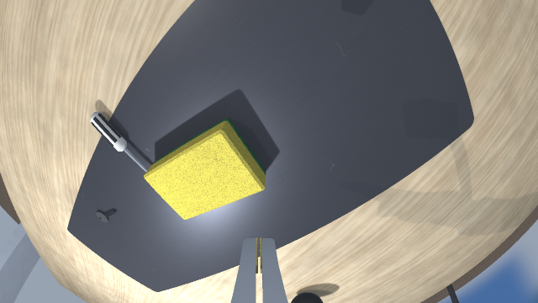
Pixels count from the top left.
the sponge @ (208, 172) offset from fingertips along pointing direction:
8 cm
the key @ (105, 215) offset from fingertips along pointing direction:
13 cm
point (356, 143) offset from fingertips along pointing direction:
9 cm
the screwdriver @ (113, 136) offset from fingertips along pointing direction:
9 cm
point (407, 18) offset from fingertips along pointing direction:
7 cm
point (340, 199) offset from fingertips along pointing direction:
10 cm
